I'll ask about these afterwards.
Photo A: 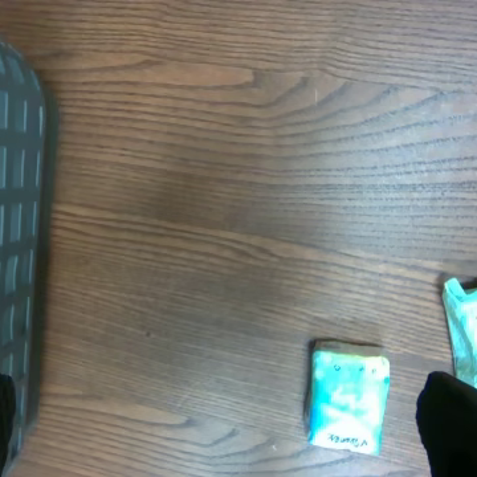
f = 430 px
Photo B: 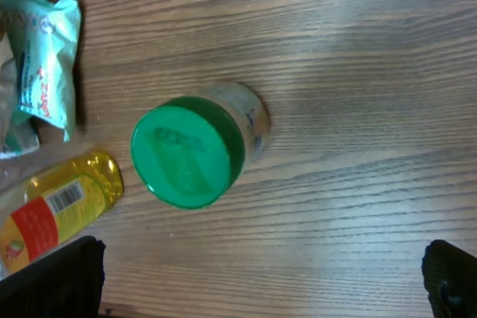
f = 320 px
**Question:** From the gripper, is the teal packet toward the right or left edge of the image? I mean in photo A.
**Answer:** right

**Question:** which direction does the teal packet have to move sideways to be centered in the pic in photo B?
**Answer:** right

